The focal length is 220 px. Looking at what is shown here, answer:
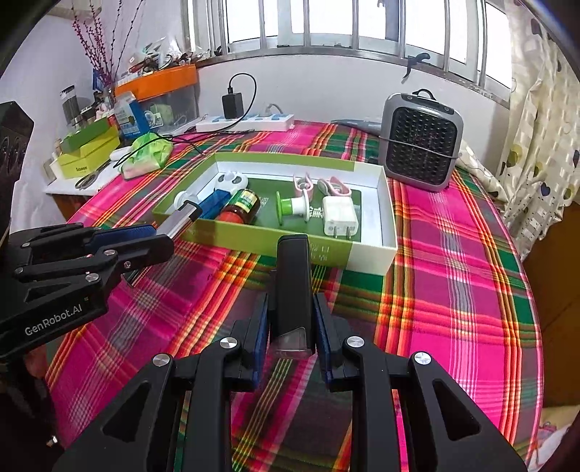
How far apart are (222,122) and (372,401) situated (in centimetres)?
57.6

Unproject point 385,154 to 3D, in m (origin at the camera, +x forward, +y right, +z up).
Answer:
(0.273, 0.136, 0.124)

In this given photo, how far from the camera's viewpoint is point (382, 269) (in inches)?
6.96

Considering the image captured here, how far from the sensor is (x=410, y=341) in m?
0.139

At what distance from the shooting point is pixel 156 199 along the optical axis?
287 millimetres

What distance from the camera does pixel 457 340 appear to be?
0.430 ft

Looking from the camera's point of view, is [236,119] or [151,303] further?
[236,119]

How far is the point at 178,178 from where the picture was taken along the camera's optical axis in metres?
0.326

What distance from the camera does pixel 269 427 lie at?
0.104 meters

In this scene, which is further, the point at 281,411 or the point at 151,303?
the point at 151,303

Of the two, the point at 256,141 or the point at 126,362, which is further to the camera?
the point at 256,141

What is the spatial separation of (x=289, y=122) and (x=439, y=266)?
17.26 inches

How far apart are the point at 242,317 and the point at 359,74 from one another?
2.184 feet

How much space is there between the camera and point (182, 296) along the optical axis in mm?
175

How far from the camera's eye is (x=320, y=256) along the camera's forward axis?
0.605 ft

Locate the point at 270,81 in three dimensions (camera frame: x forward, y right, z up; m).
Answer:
(0.558, -0.056, 0.503)

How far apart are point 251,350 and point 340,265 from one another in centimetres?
12.8

